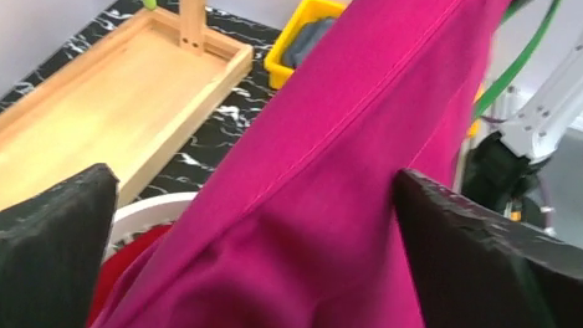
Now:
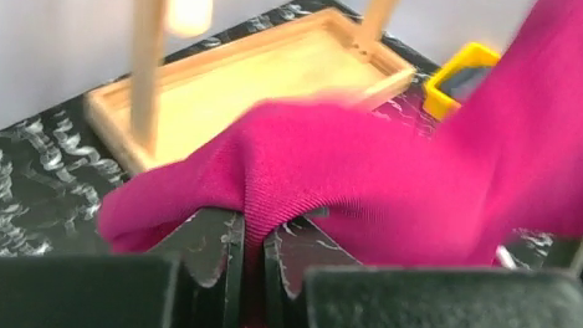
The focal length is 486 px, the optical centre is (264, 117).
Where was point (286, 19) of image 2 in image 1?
[106, 30]
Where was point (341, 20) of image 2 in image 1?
[162, 16]
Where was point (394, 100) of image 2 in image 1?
[240, 86]
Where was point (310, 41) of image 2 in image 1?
[137, 49]
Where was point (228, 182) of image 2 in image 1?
moved
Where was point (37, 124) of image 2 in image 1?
out of view
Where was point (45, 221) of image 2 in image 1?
out of view
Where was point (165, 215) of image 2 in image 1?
on the gripper
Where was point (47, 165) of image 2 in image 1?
out of view
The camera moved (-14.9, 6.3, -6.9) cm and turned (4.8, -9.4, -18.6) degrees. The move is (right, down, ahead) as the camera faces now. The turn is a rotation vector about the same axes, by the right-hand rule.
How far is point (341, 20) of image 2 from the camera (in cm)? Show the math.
Match in image 1: (162, 16)
Lens distortion: small
With the camera's turn undone = (162, 16) rotated by (-4.8, 9.4, 18.6) degrees = (272, 45)
Shift in x = 272 - 341 = -69 px
Pixels from centre = 272 - 264 = 8 px
Depth = (focal length * move right - pixels from centre * move ahead) / shift = (486 * (-14.9) - 8 * (-6.9)) / (-69) = (-7241.4 - (-55.2)) / (-69) = -7186.2 / (-69) = 104.1 cm
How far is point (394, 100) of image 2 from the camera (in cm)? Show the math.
Match in image 1: (240, 86)
Lens distortion: small
With the camera's turn undone = (240, 86) rotated by (-4.8, 9.4, 18.6) degrees = (323, 133)
Shift in x = 323 - 394 = -71 px
Pixels from centre = 323 - 264 = 59 px
Depth = (focal length * move right - pixels from centre * move ahead) / shift = (486 * (-14.9) - 59 * (-6.9)) / (-71) = (-7241.4 - (-407.1)) / (-71) = -6834.3 / (-71) = 96.3 cm
